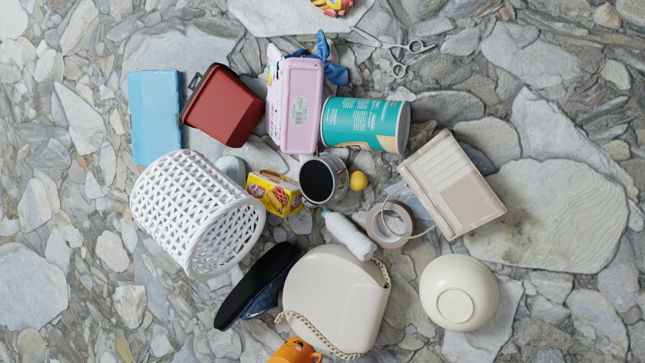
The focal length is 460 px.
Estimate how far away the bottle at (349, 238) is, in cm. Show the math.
Endpoints: (323, 210), (372, 256)
Real span ~ 13.5 cm
Span in the image = sqrt((372 - 323)**2 + (256 - 210)**2) = 67 px
Depth = focal length * real span / span in the image = 460 * 13.5 / 67 = 92.7 cm
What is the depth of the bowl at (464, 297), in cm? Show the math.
Endpoints: (419, 292), (500, 292)
Real span ~ 15.1 cm
Span in the image = 500 - 419 = 81 px
Depth = focal length * real span / span in the image = 460 * 15.1 / 81 = 85.8 cm
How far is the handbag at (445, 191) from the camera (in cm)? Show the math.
Endpoints: (422, 146), (480, 226)
Real span ~ 18.1 cm
Span in the image = sqrt((480 - 422)**2 + (226 - 146)**2) = 99 px
Depth = focal length * real span / span in the image = 460 * 18.1 / 99 = 84.1 cm
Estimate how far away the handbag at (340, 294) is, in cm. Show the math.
Endpoints: (349, 249), (314, 347)
Real span ~ 21.2 cm
Span in the image = sqrt((349 - 314)**2 + (347 - 249)**2) = 104 px
Depth = focal length * real span / span in the image = 460 * 21.2 / 104 = 93.8 cm
